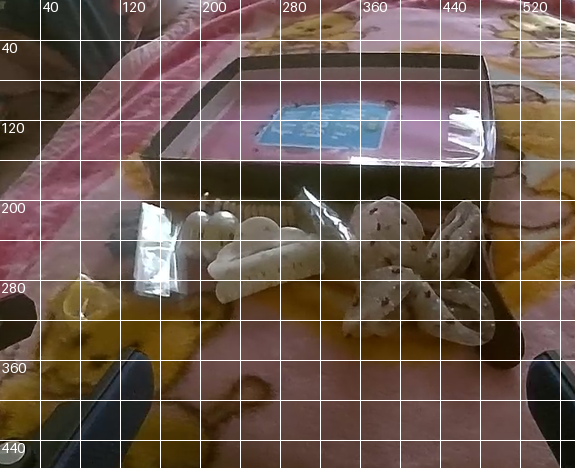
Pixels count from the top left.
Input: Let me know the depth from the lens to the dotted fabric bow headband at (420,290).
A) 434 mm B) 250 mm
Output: B)
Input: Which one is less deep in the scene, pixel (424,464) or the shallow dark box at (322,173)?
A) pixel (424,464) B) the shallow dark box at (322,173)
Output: A)
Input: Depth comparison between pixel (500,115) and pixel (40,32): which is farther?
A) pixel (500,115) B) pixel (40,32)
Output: B)
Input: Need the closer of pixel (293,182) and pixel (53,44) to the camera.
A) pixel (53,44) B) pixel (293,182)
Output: B)
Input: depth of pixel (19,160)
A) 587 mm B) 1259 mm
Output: A)
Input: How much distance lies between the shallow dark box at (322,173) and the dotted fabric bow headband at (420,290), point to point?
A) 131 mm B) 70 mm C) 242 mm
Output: A)
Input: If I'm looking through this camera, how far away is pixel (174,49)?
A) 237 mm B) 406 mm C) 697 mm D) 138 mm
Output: C)
